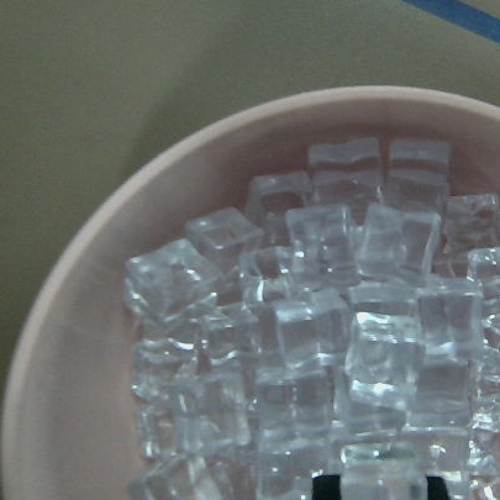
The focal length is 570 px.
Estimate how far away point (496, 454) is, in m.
0.21
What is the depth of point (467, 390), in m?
0.20
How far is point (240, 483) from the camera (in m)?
0.20
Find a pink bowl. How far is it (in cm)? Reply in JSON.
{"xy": [69, 438], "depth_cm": 17.5}
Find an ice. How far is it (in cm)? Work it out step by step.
Pixel: (398, 246)
Edge pixels: (360, 238), (435, 250)
Size in pixels = √((435 − 360)² + (250 − 238)²) = 76 px
Physical size ≈ 2.5 cm
Depth = focal length × physical size ÷ size in pixels = 570 × 2.5 ÷ 76 = 18.8 cm
